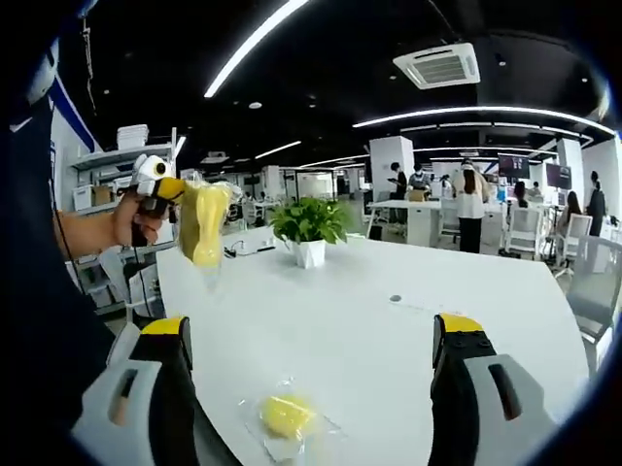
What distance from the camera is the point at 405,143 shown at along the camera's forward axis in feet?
16.74

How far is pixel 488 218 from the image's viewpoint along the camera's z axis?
6.689ft

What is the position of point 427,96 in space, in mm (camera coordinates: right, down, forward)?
(1990, -2310, 2596)

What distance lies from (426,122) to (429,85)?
105.87 inches

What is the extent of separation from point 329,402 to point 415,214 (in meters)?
3.15

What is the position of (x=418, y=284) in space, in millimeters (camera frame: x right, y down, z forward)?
(378, 200, 646)

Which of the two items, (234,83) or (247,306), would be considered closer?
(247,306)

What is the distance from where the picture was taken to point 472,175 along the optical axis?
6.029ft

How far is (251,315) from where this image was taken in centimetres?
56.8

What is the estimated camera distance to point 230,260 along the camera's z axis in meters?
1.09

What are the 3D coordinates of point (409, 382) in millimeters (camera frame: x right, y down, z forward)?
(184, 292, 276)

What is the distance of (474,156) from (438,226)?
14.053ft

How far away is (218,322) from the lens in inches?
20.46

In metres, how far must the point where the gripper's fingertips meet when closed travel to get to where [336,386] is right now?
0.30

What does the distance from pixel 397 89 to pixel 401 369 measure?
3621 millimetres

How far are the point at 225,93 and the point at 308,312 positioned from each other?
3313mm

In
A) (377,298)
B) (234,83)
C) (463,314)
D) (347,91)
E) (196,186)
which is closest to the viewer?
(196,186)

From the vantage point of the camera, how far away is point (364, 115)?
12.004 ft

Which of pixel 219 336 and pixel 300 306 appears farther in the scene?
pixel 300 306

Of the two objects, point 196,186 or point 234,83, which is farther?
point 234,83

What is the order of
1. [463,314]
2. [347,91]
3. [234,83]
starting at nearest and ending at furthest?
[463,314] < [234,83] < [347,91]

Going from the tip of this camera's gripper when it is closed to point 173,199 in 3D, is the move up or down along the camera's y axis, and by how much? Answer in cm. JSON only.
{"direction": "up", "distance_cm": 9.7}

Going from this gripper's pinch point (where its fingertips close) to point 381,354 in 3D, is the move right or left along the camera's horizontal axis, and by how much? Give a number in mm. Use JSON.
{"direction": "right", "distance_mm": 139}

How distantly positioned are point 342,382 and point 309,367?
81 mm

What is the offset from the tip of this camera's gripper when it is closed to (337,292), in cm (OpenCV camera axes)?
(7.4, 16.3, 54.9)

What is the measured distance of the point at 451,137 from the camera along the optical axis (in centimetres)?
473.7

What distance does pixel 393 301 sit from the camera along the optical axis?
0.57 meters
